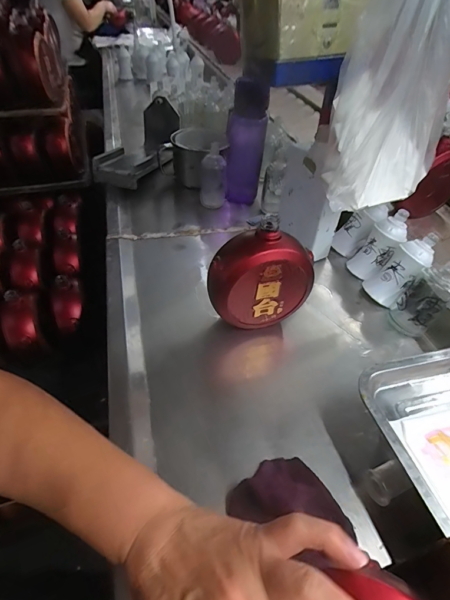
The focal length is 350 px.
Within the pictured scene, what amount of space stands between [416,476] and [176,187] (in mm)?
682

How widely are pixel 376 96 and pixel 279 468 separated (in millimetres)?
418

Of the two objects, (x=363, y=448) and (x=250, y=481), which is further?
(x=363, y=448)

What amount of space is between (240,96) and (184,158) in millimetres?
184

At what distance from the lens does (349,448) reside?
14.73 inches

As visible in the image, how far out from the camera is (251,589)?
0.18 meters

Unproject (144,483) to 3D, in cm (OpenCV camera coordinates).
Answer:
(-5.5, 12.4, 23.7)

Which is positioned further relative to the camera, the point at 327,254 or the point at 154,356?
the point at 327,254

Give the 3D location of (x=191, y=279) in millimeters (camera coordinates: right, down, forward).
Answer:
(-56, -34, 578)

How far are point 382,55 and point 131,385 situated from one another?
1.527 feet

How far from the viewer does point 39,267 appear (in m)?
0.76

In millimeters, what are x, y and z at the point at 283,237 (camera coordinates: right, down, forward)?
(69, -73, 414)

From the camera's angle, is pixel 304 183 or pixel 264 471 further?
pixel 304 183

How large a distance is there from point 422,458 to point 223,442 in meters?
0.19

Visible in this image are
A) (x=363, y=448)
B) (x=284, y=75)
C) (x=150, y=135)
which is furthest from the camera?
(x=150, y=135)

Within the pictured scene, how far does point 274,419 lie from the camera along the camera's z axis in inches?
15.65

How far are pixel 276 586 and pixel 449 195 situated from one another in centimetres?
75.2

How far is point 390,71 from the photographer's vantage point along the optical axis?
0.39 meters

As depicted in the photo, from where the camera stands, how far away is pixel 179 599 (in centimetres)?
18.5

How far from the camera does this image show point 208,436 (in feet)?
1.24

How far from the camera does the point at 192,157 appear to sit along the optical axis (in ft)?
2.43

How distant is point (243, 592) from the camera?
0.586 ft

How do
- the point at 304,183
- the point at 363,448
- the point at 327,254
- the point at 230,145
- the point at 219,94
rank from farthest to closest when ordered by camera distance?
the point at 219,94
the point at 230,145
the point at 327,254
the point at 304,183
the point at 363,448
